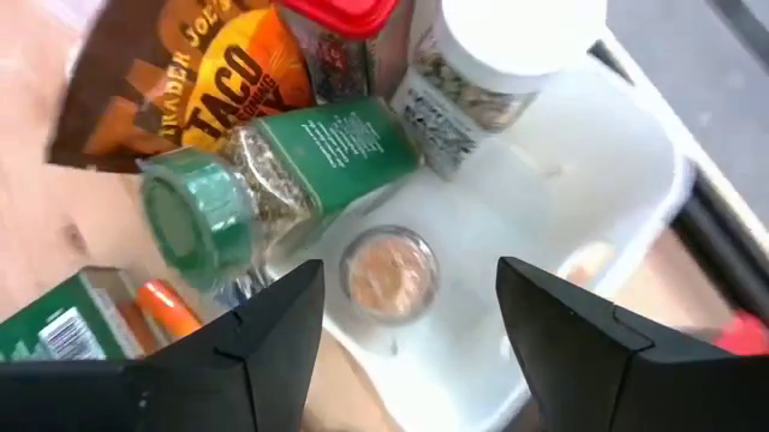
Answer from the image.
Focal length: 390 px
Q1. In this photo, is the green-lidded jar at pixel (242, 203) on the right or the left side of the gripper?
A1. Left

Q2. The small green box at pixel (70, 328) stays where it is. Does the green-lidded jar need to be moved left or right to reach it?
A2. Left

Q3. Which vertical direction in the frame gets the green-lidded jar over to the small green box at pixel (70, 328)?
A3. Down

